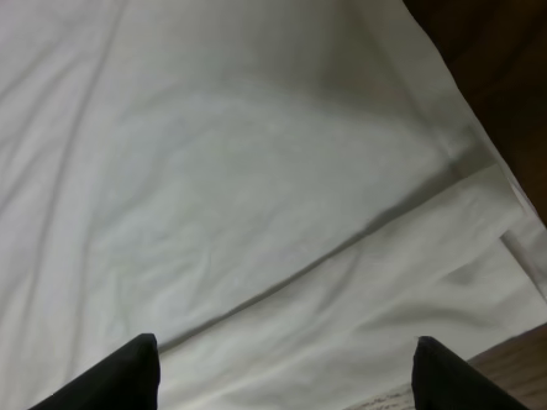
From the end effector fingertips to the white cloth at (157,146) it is 17.6 cm.
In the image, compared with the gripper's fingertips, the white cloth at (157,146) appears higher.
